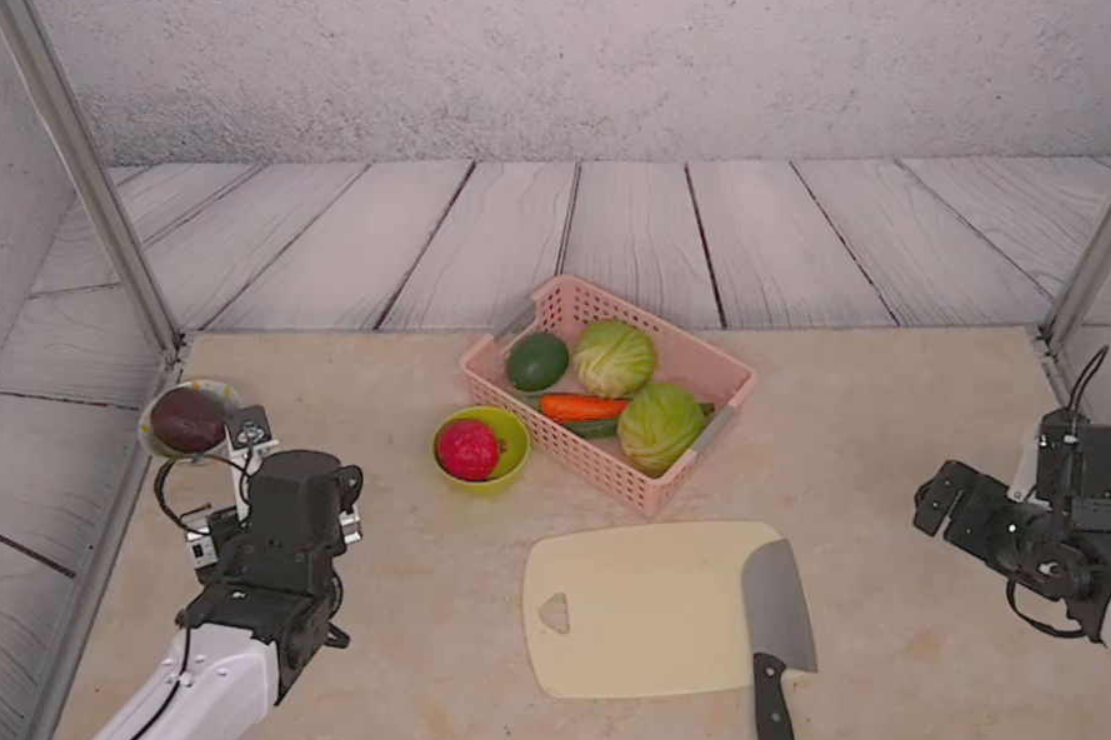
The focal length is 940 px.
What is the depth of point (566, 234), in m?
1.16
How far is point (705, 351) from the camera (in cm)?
111.5
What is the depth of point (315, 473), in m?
0.67
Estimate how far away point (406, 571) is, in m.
1.01
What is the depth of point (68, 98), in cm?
99.8
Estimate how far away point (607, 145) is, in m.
1.06
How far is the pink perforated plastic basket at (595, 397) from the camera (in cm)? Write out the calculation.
Endpoints: (550, 483), (640, 311)
Actual size ≈ 24.3 cm
Apparent size = √((640 − 550)² + (483 − 311)²) = 194 px
Distance = focal length × actual size / apparent size = 940 × 24.3 / 194 = 117.7 cm
